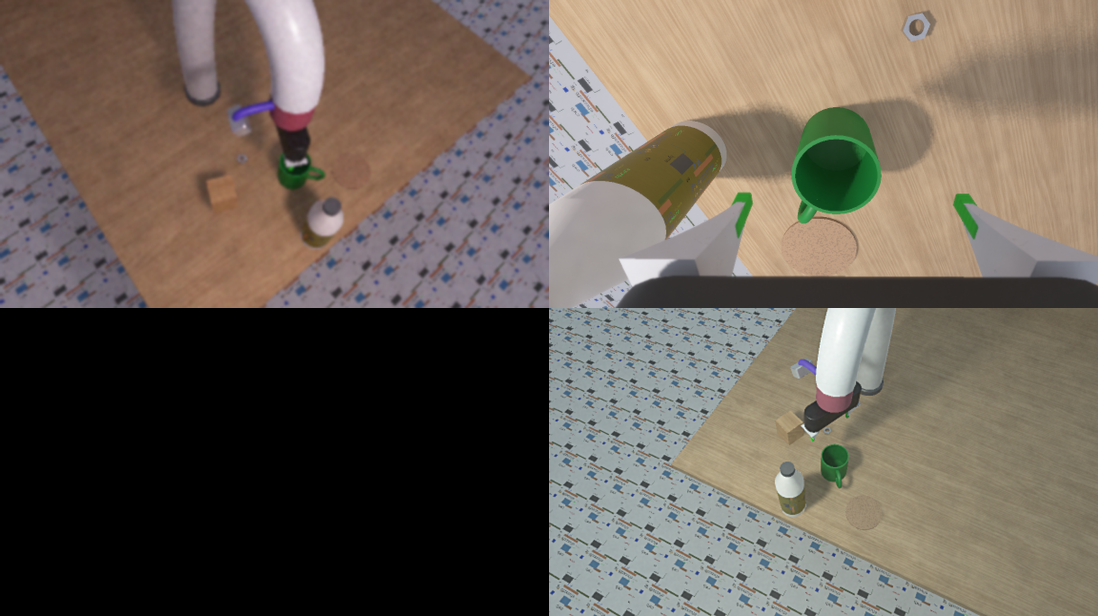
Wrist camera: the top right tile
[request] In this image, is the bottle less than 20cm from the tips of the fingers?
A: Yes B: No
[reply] A
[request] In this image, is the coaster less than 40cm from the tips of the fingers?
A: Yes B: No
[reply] A
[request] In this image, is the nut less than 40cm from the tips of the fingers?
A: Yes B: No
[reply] A
